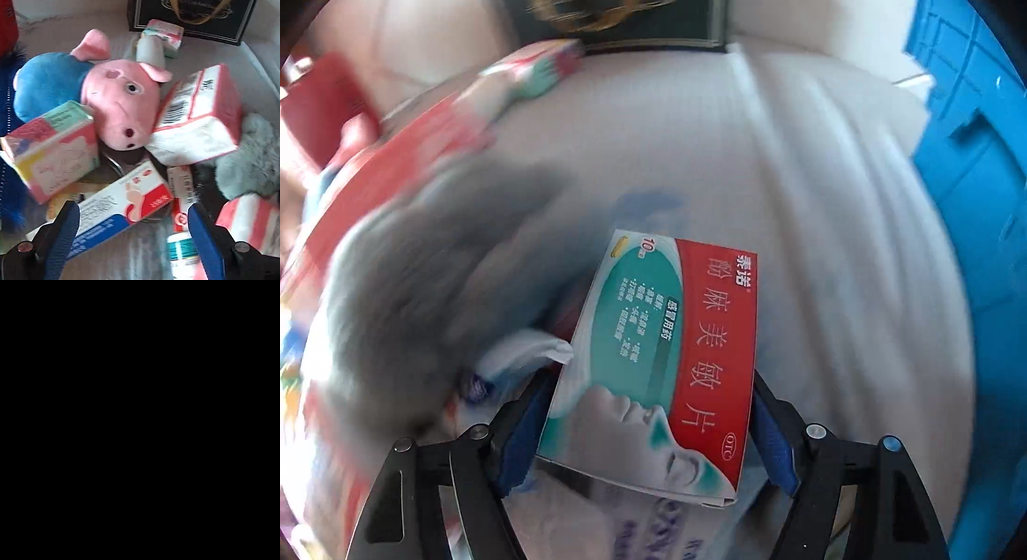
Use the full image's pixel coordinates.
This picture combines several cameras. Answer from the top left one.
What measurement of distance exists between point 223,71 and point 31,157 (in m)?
0.21

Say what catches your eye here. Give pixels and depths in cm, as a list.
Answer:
- white-blue-red medicine box (122,207): 16.6 cm
- black gift bag (190,2): 35.5 cm
- white ribbed container (151,51): 30.6 cm
- grey plush (252,156): 16.0 cm

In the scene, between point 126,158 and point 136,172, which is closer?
point 136,172

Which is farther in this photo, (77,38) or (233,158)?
(77,38)

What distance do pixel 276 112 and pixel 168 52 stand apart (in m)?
0.22

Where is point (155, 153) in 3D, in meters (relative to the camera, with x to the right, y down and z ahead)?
(0.015, 0.013, 0.211)

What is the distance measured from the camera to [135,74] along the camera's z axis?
0.21 metres

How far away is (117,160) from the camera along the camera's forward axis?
0.679ft

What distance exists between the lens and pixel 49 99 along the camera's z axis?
191mm

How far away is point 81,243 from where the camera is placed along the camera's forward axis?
0.513ft

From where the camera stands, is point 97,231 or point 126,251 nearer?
point 97,231

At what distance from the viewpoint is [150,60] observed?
11.52 inches

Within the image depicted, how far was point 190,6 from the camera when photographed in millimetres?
363

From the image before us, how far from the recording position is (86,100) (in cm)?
19.7

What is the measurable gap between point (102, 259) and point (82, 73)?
0.608 ft

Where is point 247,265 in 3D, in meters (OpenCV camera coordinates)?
(0.041, 0.045, 0.060)

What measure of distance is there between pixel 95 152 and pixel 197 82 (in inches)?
5.06

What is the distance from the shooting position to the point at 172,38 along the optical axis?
1.095 ft
